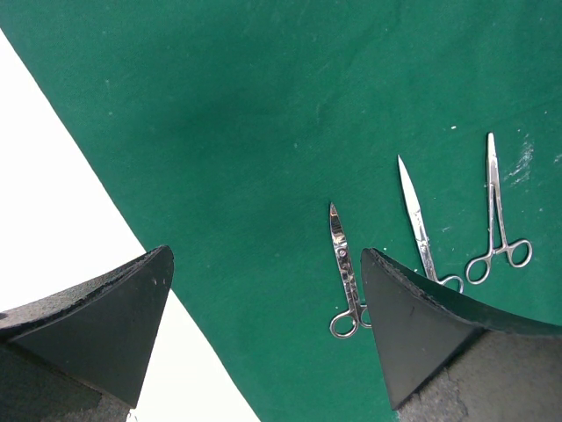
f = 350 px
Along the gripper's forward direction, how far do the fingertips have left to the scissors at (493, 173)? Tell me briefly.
4.8 inches forward.
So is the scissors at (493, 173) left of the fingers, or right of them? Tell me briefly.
From what I can see, right.
